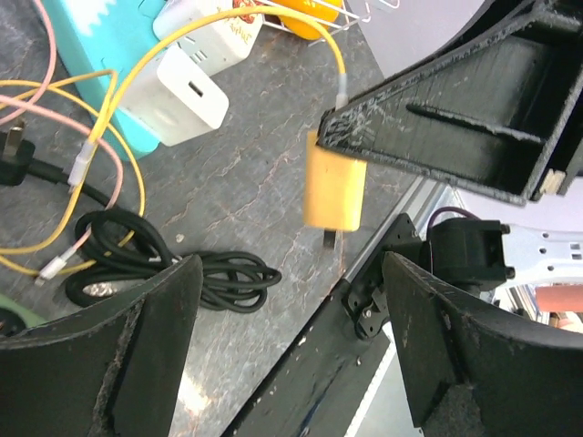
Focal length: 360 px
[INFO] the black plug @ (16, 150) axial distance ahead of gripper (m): 0.08
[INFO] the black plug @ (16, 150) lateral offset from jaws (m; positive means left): 0.16
